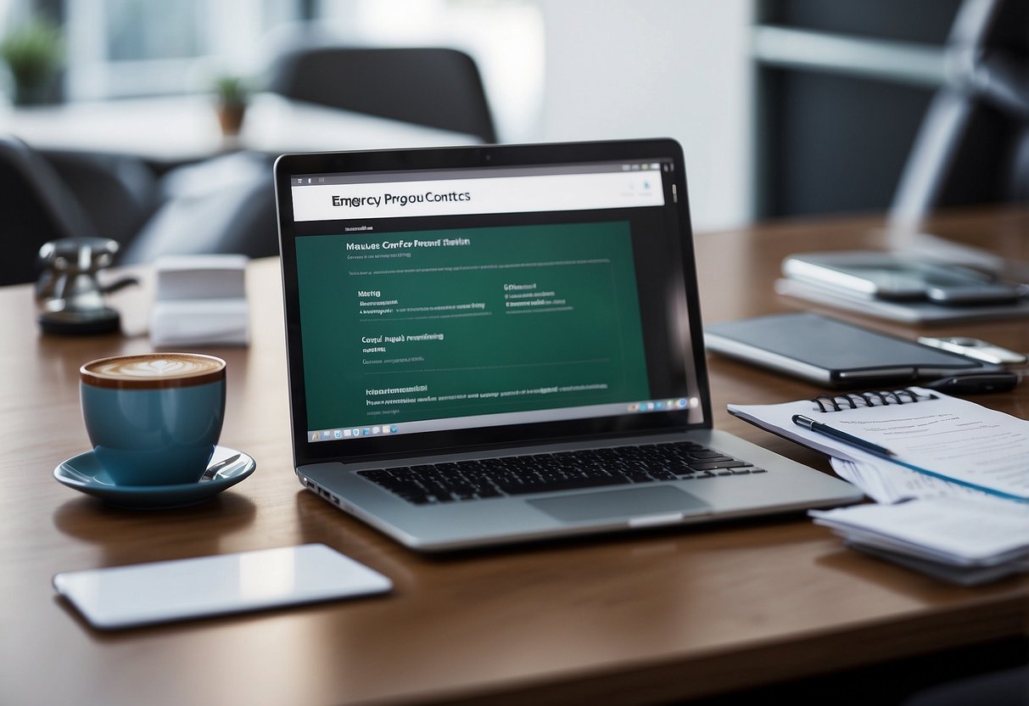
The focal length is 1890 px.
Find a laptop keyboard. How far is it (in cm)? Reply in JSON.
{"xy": [556, 473], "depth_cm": 127.1}
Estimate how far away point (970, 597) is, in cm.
110.3
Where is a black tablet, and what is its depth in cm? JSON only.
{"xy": [834, 351], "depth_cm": 158.2}
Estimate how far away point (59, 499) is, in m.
1.26
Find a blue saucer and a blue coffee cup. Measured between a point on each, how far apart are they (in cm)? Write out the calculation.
Blue saucer: at (153, 496), depth ≈ 122.6 cm
Blue coffee cup: at (153, 415), depth ≈ 121.9 cm
Offset in the image plane ≈ 5.3 cm
Depth offset = 122.6 − 121.9 = 0.7 cm
Total distance = √(offset in the image plane² + depth offset²) = √(5.3² + 0.7²) = 5.3 cm
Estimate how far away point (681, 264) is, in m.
1.41
